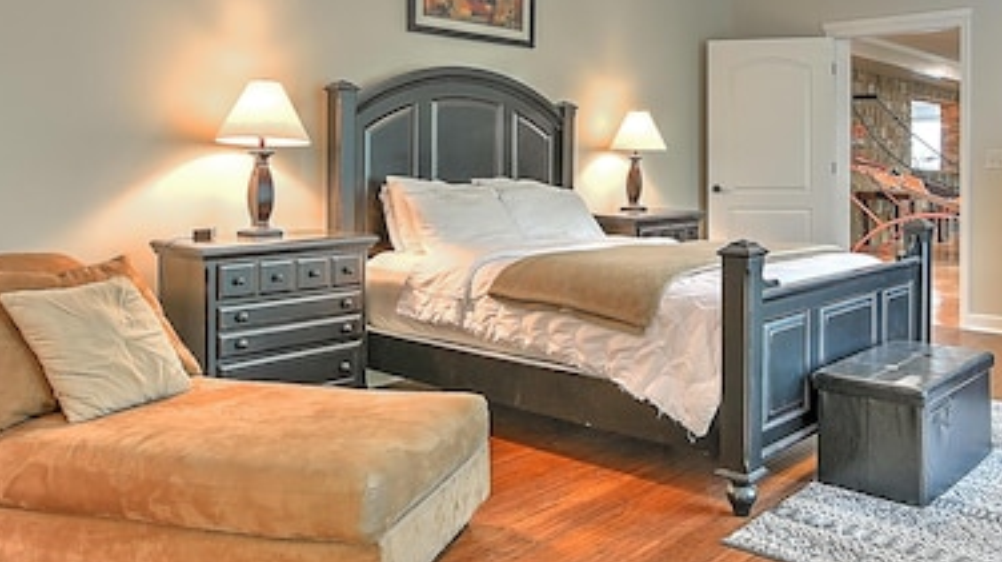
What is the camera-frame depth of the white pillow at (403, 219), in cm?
426.2
